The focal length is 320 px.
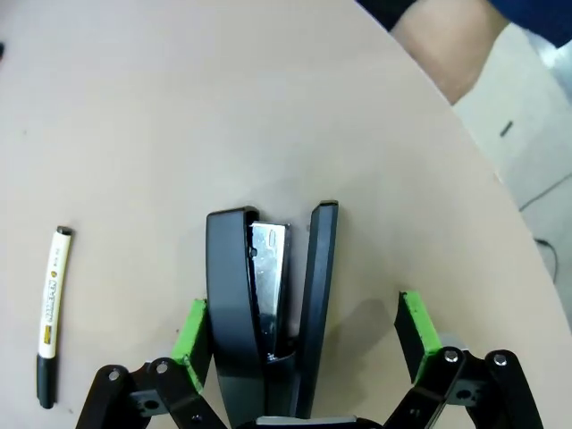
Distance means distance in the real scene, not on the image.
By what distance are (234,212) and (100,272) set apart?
0.093 m

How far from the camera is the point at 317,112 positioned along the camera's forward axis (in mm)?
151

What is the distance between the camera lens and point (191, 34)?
15.5 centimetres

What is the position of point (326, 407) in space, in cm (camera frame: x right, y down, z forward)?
(2.2, 9.9, 15.2)

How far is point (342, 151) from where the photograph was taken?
150mm

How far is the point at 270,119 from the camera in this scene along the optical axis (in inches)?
6.00

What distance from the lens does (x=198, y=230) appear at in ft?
0.509

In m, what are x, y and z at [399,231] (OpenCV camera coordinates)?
(0.054, 0.005, 0.148)

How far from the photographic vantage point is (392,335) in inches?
5.89

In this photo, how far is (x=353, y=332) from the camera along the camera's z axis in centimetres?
15.1

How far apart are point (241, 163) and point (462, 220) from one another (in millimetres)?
113

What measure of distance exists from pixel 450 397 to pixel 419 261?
0.245 ft

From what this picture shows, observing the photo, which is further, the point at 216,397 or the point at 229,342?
the point at 216,397

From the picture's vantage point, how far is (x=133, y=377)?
0.090 m

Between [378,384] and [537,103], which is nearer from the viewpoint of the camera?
[378,384]

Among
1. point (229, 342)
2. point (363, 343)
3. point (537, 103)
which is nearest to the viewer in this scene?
point (229, 342)

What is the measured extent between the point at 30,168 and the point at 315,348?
0.201 m
